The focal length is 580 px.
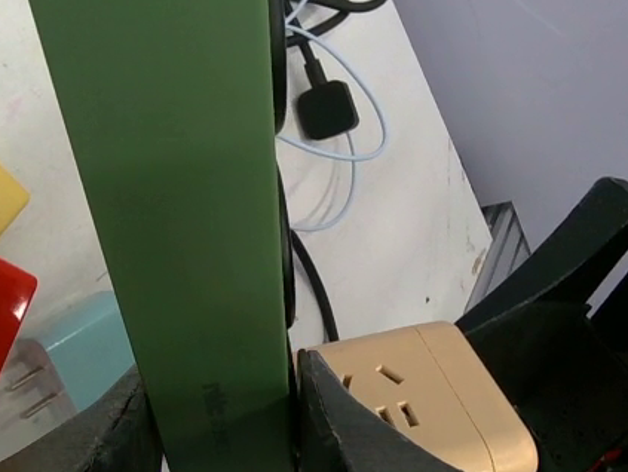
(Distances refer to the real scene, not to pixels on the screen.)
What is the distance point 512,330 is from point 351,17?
34.1cm

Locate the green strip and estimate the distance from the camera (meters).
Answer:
[183, 166], 0.083 meters

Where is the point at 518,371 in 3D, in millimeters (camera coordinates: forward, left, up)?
(230, -79, -53)

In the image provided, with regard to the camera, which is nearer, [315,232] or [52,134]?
[52,134]

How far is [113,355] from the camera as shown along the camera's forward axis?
0.777 ft

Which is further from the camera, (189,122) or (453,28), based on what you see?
(453,28)

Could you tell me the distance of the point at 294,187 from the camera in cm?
39.3

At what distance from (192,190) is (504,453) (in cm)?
11.4

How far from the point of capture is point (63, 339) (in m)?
0.221

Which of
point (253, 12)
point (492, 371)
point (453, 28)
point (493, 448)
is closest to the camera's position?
point (253, 12)

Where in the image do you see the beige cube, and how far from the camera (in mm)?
[437, 397], 164 mm

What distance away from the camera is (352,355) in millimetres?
172

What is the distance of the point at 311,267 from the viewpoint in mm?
386

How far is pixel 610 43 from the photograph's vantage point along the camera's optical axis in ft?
1.791

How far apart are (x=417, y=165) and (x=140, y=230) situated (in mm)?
468

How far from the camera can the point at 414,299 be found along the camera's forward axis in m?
0.498

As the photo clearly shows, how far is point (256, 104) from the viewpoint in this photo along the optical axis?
80 mm

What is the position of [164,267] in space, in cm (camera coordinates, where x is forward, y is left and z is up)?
(9.3, 2.4, -0.5)

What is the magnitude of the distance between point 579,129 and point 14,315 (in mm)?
573
